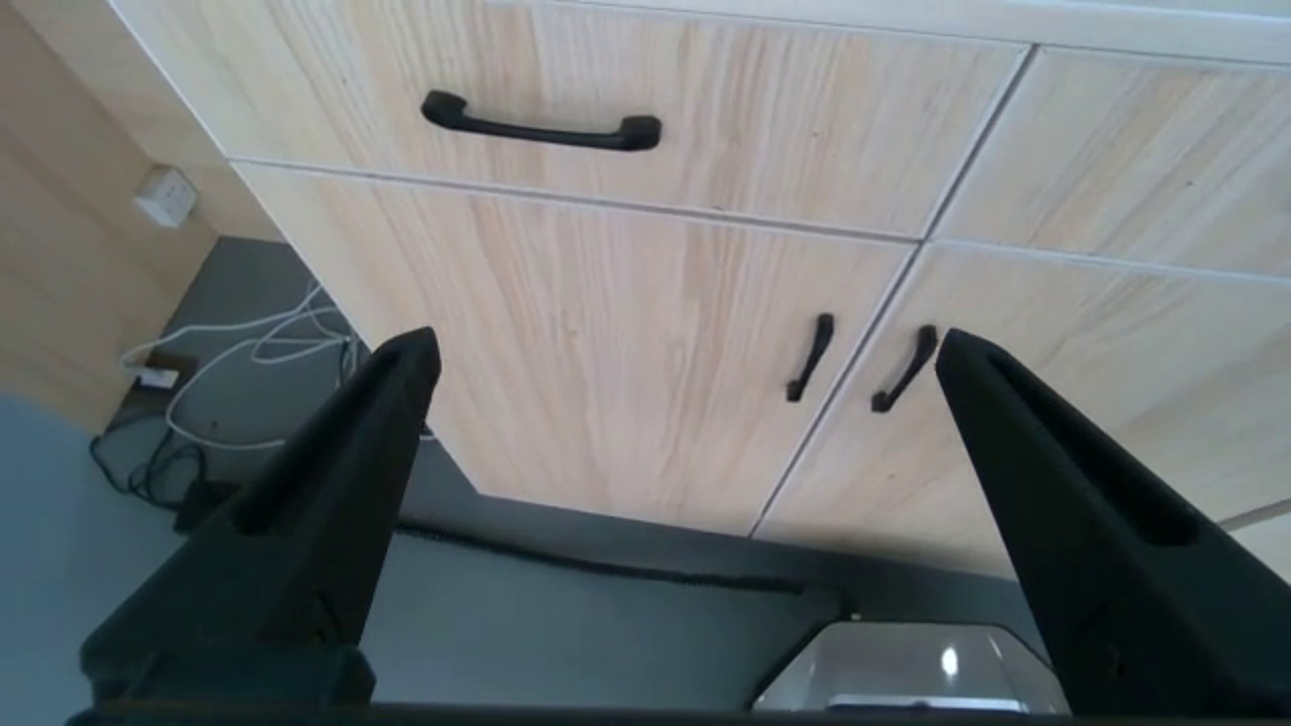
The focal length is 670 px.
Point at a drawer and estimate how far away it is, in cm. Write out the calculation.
Location: (822, 119)
Edge pixels: (168, 73), (972, 141)
Span in the image = sqrt((972 - 168)^2 + (141 - 73)^2) = 807 px
Physical span ≈ 40.6 cm
Depth = focal length * physical span / span in the image = 670 * 40.6 / 807 = 33.7 cm
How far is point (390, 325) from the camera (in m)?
0.560
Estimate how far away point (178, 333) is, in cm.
116.1
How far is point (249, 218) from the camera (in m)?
1.201
